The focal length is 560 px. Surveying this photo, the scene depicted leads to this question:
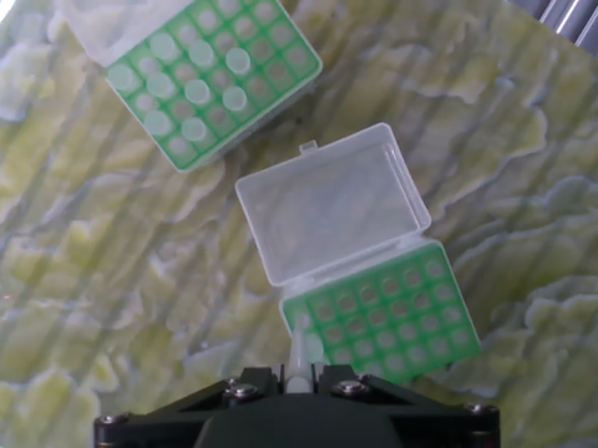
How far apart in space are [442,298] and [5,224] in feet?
1.287

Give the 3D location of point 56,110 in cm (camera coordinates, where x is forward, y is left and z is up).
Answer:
(50.7, 21.6, 10.2)

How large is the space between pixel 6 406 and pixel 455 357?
0.419m

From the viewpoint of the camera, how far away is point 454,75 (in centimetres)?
50.7

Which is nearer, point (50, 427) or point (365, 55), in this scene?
point (365, 55)

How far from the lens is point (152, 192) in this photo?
51.7cm

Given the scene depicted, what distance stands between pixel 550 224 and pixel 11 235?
49.7cm

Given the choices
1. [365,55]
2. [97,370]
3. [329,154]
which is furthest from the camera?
[97,370]

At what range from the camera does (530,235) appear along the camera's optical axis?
0.526m

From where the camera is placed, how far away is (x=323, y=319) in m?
0.399

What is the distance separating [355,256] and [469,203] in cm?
16.6

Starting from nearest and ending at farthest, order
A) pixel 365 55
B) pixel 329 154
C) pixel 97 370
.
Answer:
pixel 329 154 < pixel 365 55 < pixel 97 370

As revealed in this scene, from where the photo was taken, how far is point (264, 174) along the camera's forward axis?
0.430 metres

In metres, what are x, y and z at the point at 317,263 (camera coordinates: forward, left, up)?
(0.526, -0.017, -0.037)

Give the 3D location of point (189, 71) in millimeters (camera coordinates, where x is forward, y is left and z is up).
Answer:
(370, 71, 100)

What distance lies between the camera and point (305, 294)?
0.400 meters

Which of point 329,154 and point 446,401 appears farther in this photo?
point 446,401

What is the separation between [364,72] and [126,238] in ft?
0.869

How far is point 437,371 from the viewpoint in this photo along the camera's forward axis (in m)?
0.541

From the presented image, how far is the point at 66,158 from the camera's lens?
51.3 cm

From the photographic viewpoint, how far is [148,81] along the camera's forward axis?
1.202 ft

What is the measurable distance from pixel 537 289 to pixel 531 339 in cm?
4.9
